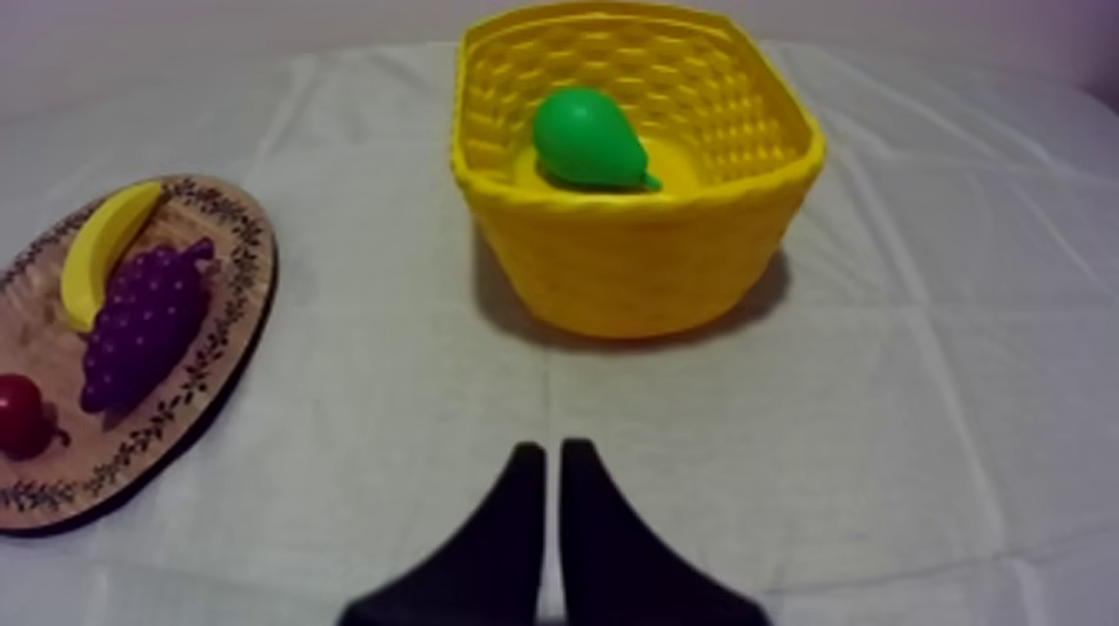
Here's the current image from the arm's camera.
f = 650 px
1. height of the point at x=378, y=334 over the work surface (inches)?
around 0.0 in
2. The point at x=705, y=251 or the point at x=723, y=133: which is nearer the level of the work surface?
the point at x=723, y=133
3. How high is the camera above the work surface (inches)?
around 10.4 in
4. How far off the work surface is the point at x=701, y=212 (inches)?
around 3.8 in
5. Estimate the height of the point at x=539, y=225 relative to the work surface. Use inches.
around 3.5 in
